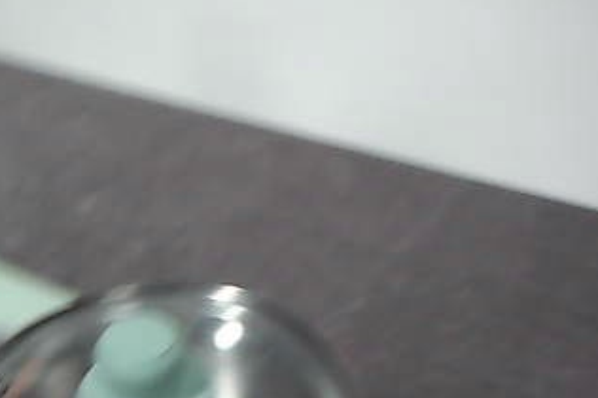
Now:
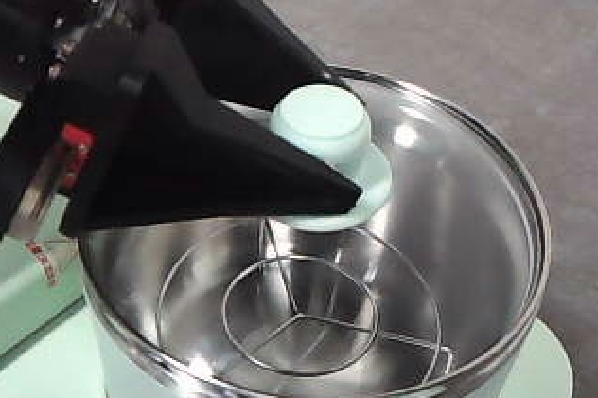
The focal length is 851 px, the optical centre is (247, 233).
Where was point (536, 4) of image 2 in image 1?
[382, 190]
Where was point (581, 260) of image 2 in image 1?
out of view
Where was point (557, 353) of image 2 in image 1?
out of view
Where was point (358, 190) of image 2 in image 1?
out of view
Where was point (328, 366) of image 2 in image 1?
out of view
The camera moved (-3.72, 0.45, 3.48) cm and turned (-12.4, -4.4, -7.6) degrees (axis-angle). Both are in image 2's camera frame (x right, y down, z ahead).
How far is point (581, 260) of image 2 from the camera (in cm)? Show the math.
Match in image 1: out of view, so can't triangulate
Depth by eye ≈ 46.9 cm
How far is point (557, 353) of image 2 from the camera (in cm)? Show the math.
Match in image 1: out of view, so can't triangulate
Depth by eye ≈ 35.8 cm
